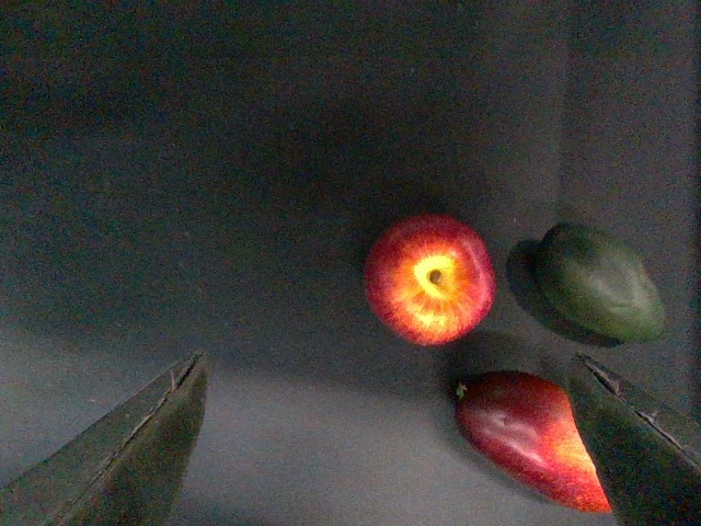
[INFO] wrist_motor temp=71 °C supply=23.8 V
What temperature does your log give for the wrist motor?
The log gives the wrist motor temperature as 71 °C.

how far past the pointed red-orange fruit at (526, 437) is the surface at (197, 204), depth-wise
~68 millimeters

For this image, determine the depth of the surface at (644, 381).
~304 millimeters

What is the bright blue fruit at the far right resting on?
It's dark green, not blue; it's on a dark surface.

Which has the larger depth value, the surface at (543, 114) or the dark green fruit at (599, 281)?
the surface at (543, 114)

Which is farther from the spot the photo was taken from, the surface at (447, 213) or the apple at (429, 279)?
the surface at (447, 213)

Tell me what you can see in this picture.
A red and yellow apple, a dark green oval fruit and a red-orange elongated fruit lie on a dark grey surface, with my gripper's fingers showing at the lower left and right.

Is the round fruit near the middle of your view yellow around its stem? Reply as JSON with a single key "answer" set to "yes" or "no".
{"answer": "yes"}

